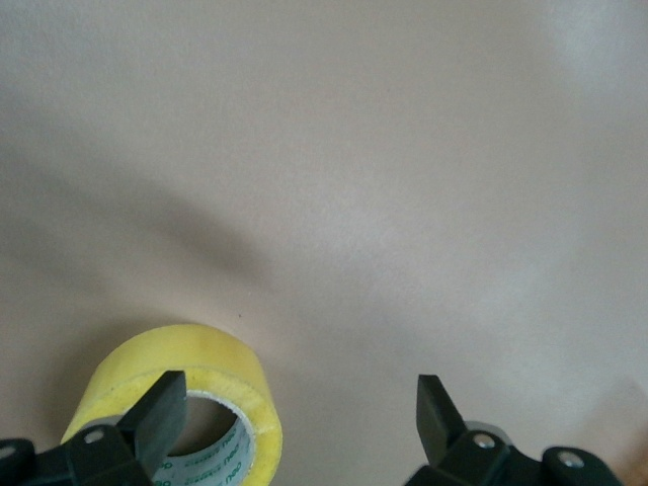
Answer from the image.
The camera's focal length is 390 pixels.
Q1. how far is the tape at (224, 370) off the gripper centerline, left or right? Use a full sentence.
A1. The left-right offset of the tape at (224, 370) with respect to the end effector is 44 mm to the left.

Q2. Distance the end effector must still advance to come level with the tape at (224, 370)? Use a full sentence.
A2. The axial distance from the jaws to the tape at (224, 370) is 40 mm.

